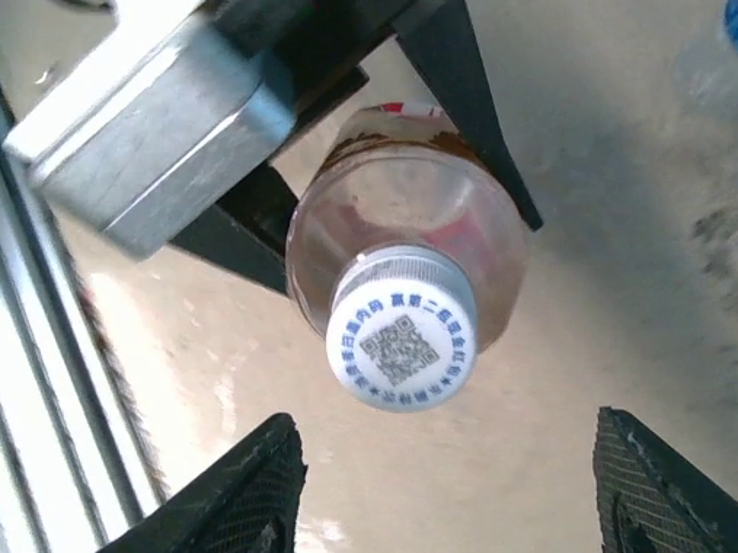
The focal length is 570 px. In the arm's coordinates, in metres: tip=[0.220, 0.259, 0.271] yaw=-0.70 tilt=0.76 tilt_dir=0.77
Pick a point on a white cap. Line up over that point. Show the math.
White cap: pixel (401, 348)
Going straight down, the gripper lands at: (410, 417)
Error right in the picture ≈ -0.008 m
Error up in the picture ≈ 0.017 m
Picture right, in the arm's axes = (cos(yaw), sin(yaw)) = (cos(-0.70), sin(-0.70)) = (0.765, -0.644)
Picture up, in the arm's axes = (-sin(yaw), cos(yaw)) = (0.644, 0.765)
Move = error right × picture right + error up × picture up = -0.008 × (0.765, -0.644) + 0.017 × (0.644, 0.765) = (0.005, 0.018) m
New position = tip + move = (0.220, 0.259) + (0.005, 0.018) = (0.225, 0.277) m
Distance to move = √(0.005² + 0.018²) = 0.019 m
Lined up to begin with (within 0.02 m)? 0.019 < 0.02, so yes
